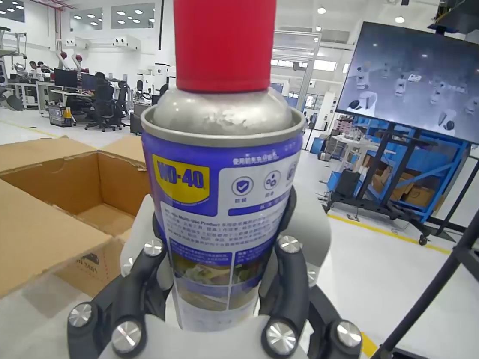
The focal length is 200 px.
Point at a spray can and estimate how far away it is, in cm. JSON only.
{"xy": [223, 139], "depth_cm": 6.0}
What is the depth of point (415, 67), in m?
1.745
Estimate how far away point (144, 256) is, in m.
0.084
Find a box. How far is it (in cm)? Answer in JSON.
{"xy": [4, 215], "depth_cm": 23.7}
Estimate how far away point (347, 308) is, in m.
1.149
